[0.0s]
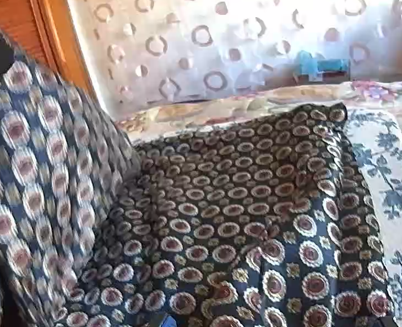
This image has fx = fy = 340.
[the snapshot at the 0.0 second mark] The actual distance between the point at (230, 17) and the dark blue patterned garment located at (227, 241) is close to 1981 millimeters.
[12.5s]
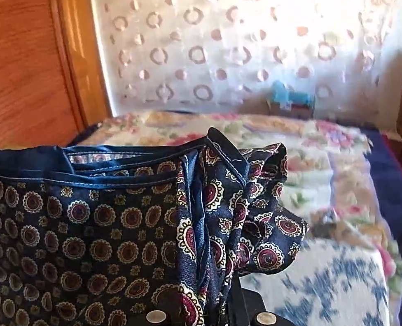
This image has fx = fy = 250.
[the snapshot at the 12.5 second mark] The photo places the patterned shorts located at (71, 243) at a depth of 141 millimeters.
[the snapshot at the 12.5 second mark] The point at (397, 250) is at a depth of 472 millimeters.
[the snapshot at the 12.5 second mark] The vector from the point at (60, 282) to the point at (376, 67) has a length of 1999 millimeters.
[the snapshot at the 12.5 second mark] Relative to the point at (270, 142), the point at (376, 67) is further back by 379 millimeters.
